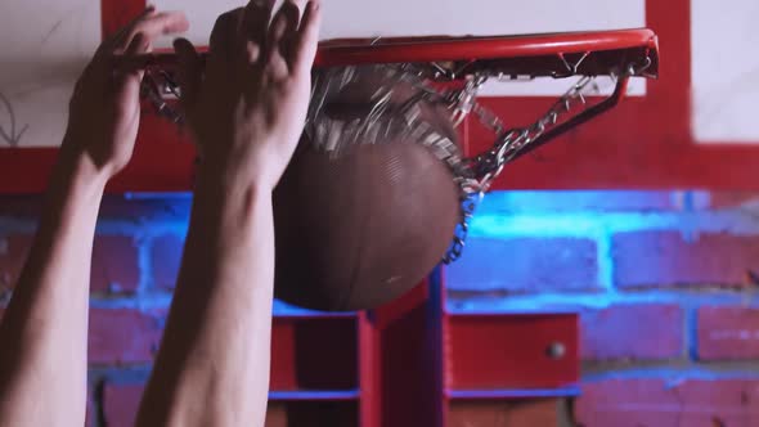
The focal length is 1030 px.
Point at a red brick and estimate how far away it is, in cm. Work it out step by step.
Position in the image: (525, 265)
Opposite edges: (448, 268), (596, 263)
Apparent size = √((596 - 448)² + (268 - 263)²) = 148 px
True size ≈ 19.0 cm
Depth = focal length · true size / apparent size = 1030 · 19.0 / 148 = 132.2 cm
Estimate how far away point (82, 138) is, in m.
1.048
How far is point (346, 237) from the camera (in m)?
0.950
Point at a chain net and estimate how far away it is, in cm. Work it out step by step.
Position in the image: (409, 121)
Opposite edges: (143, 90), (641, 71)
Apparent size = √((641 - 143)² + (90 - 71)²) = 498 px
True size ≈ 47.3 cm
Depth = focal length · true size / apparent size = 1030 · 47.3 / 498 = 97.8 cm
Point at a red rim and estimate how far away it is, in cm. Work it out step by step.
Position in the image: (467, 48)
Opposite edges: (139, 59), (656, 40)
Apparent size = √((656 - 139)² + (59 - 40)²) = 517 px
True size ≈ 45.1 cm
Depth = focal length · true size / apparent size = 1030 · 45.1 / 517 = 89.9 cm
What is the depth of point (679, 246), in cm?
131.8
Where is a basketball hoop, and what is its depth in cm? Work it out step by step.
Position in the image: (463, 84)
Opposite edges: (147, 95), (656, 76)
Apparent size = √((656 - 147)² + (95 - 76)²) = 509 px
True size ≈ 49.1 cm
Depth = focal length · true size / apparent size = 1030 · 49.1 / 509 = 99.4 cm
